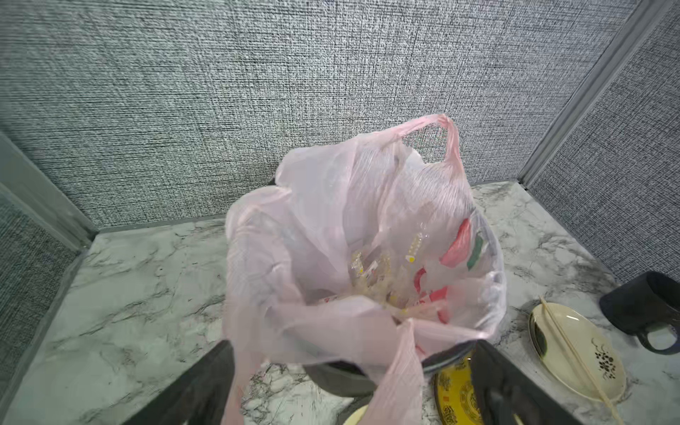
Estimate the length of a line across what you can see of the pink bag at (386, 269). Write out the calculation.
Real size ≈ 22.0 cm
Endpoints: (227, 268), (502, 270)
Size in the image = √((502 - 227)² + (270 - 268)²) = 275 px
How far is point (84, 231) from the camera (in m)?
0.491
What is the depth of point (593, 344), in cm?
43.1
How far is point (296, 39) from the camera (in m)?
0.397
